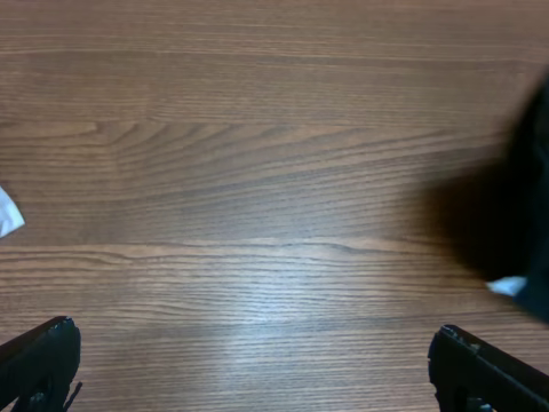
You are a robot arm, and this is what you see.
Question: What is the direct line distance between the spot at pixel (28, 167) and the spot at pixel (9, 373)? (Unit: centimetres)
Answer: About 31.6 cm

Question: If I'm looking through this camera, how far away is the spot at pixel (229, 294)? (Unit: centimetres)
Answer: About 31.2 cm

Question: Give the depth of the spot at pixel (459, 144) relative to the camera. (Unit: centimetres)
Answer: About 40.9 cm

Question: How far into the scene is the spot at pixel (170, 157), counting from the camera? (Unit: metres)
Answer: About 0.350 m

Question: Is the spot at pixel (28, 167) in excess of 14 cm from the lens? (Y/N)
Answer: Y

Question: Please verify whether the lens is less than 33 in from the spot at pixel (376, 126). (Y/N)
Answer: Y

